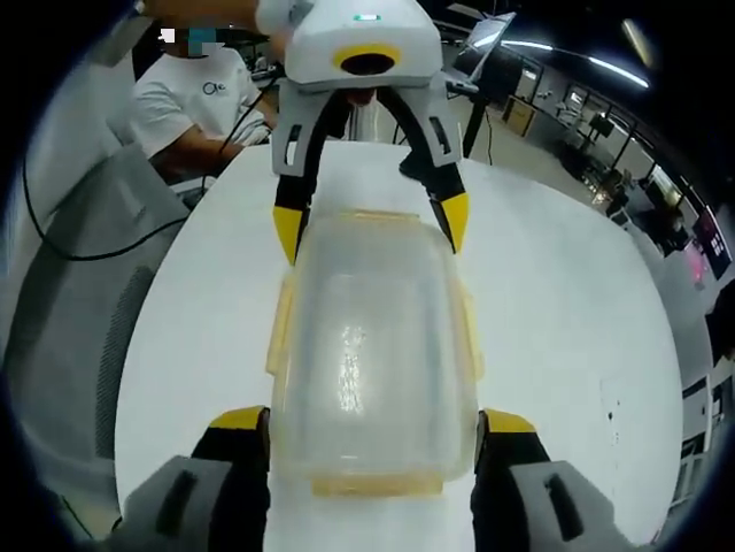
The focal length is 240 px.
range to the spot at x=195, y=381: 16.4 cm
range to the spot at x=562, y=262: 28.8 cm
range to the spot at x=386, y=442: 13.5 cm
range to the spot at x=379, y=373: 16.3 cm
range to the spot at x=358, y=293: 19.3 cm
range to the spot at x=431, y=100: 11.1 cm
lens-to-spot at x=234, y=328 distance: 19.6 cm
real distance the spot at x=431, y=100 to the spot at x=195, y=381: 28.1 cm
